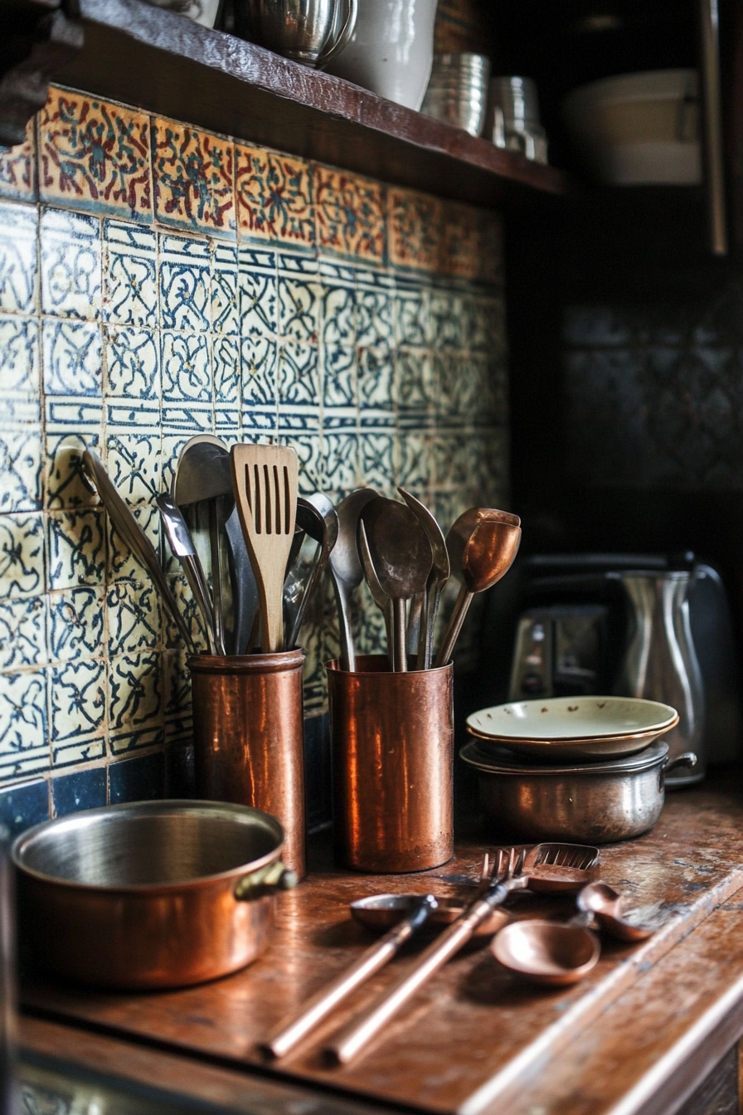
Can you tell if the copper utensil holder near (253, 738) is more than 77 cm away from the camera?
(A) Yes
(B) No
A
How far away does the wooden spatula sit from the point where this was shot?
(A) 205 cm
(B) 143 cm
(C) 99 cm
B
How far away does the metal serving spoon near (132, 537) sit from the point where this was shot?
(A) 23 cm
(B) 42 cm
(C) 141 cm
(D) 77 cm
C
